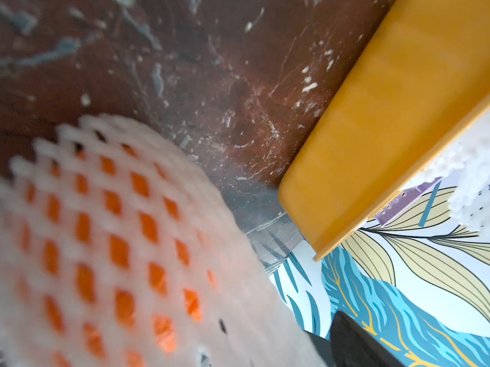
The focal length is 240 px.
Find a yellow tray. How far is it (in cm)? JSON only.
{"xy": [469, 29], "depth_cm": 10.0}
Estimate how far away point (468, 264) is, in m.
0.479
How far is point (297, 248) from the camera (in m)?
0.692
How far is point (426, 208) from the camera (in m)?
0.521
